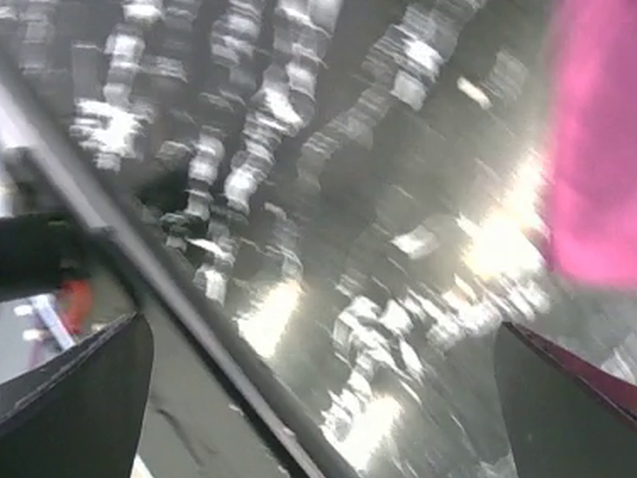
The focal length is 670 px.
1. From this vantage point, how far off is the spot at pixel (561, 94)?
Roughly 9.2 inches
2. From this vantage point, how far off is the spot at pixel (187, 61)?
Roughly 15.7 inches
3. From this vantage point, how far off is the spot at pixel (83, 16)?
Roughly 18.5 inches
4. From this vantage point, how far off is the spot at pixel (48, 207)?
Roughly 20.6 inches
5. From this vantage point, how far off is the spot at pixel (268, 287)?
Roughly 14.8 inches
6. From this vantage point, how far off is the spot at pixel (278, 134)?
Roughly 14.0 inches
